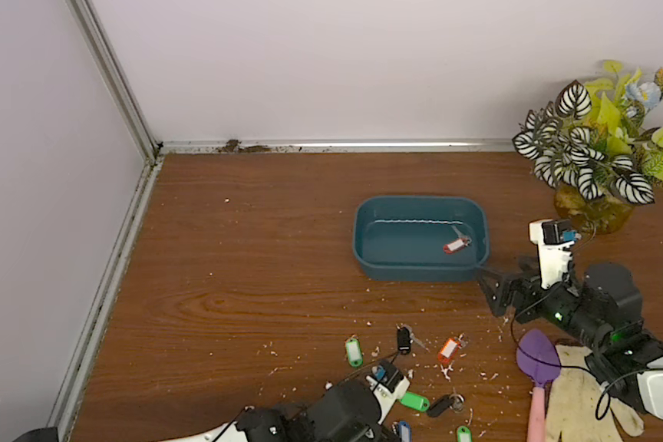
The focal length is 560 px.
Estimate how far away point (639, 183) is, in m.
0.860
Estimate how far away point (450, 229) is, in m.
1.096
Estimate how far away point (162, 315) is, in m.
0.994
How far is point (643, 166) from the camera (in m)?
0.919
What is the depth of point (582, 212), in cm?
108.9
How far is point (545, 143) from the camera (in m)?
0.944
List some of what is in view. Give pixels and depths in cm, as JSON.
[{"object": "potted plant in yellow vase", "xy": [594, 144], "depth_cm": 91.0}, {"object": "purple trowel with pink handle", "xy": [539, 355], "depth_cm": 90.8}]
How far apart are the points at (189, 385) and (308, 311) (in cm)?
22.6
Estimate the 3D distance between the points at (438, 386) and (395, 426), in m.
0.096
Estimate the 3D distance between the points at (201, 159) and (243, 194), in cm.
16.1
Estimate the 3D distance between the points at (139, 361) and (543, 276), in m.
0.674
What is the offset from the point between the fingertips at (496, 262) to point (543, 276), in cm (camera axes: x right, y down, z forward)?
4.5, 0.8, -9.3
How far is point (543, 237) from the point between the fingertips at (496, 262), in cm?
11.2
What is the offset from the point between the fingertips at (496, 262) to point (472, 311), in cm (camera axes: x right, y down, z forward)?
-1.6, 10.3, 13.4
